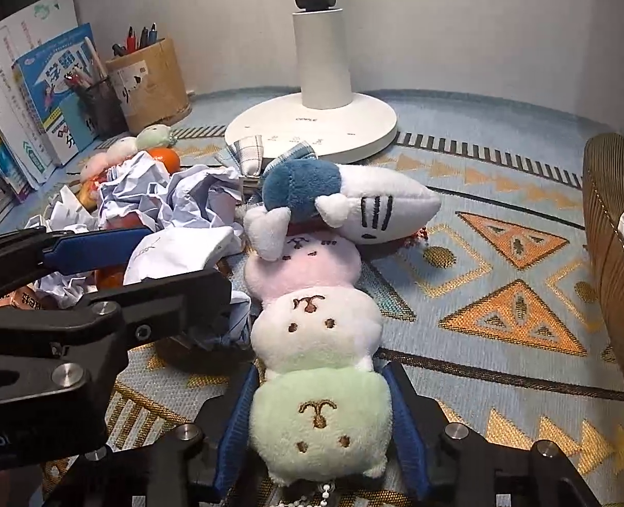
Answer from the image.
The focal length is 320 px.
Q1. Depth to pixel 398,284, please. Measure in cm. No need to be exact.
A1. 16cm

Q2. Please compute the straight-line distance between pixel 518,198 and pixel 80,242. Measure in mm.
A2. 273mm

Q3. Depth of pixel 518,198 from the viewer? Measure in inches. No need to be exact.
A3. 8in

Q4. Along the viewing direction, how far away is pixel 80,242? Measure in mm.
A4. 118mm

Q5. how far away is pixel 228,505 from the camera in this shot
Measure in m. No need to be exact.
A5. 0.09m

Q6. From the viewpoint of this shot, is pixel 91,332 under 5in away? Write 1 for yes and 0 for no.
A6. 1

